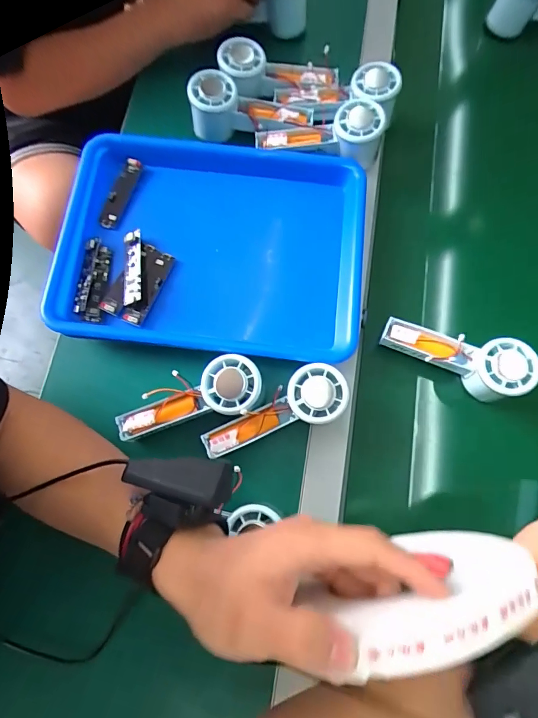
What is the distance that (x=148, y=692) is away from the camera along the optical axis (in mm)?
365

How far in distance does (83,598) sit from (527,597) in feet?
1.28

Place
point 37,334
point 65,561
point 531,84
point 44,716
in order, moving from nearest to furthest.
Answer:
point 44,716
point 65,561
point 37,334
point 531,84

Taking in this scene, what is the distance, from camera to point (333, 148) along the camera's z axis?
18.71 inches

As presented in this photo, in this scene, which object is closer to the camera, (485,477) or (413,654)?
(413,654)

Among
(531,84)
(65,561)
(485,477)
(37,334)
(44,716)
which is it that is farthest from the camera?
(531,84)

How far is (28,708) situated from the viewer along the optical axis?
34.9cm

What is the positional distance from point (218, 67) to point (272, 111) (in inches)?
2.99

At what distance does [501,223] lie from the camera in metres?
1.46

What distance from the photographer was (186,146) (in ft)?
1.56

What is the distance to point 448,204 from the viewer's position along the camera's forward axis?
4.915 feet

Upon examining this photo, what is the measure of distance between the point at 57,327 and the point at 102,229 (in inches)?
5.06

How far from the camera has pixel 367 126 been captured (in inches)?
17.86

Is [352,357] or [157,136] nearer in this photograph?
[352,357]

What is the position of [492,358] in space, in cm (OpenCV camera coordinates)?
(22.5, -0.1, 40.3)

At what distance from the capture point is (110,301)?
43.9 cm

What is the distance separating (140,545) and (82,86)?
0.64 m

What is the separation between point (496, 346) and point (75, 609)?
0.49 meters

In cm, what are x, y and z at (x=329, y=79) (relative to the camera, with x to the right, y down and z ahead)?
(7.4, -34.2, 49.2)

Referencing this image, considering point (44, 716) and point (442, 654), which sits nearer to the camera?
point (442, 654)

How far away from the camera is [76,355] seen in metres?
0.47

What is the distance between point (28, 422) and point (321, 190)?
40.9 cm

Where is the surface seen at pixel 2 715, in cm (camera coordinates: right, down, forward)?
(-22.9, 30.6, 34.4)
